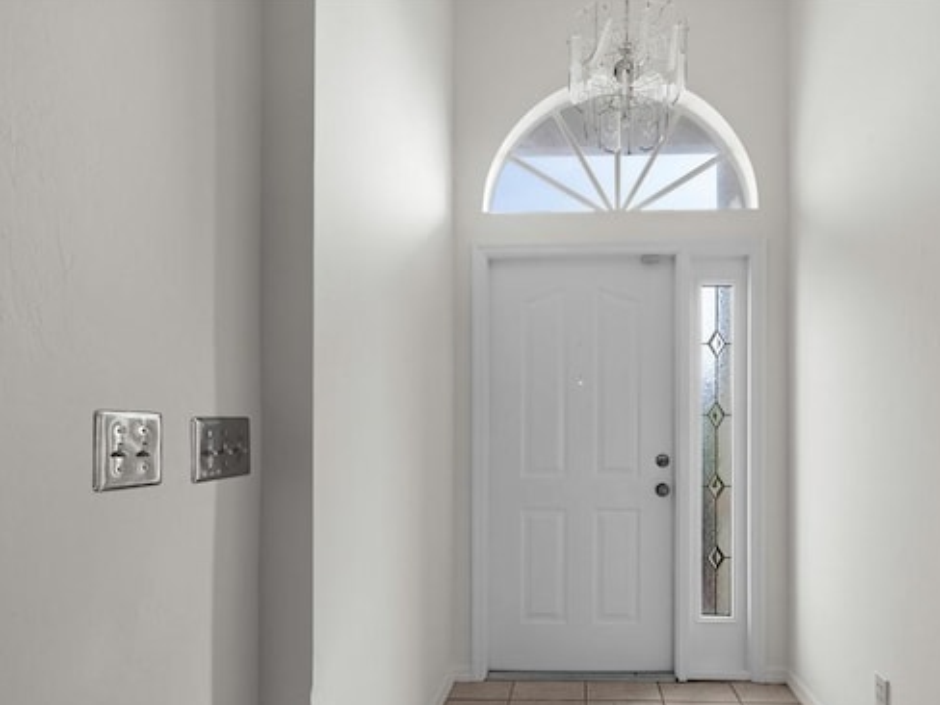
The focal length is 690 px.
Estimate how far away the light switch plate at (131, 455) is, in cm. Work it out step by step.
Edges: (127, 411), (127, 489)
True span ≈ 10.9 cm
Span in the image = 489 - 411 = 78 px
Distance from the camera = focal length × true span / span in the image = 690 × 10.9 / 78 = 96.4 cm
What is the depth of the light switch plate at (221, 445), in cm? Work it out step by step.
Edges: (221, 416), (221, 480)
True span ≈ 11.3 cm
Span in the image = 480 - 416 = 64 px
Distance from the camera = focal length × true span / span in the image = 690 × 11.3 / 64 = 121.8 cm
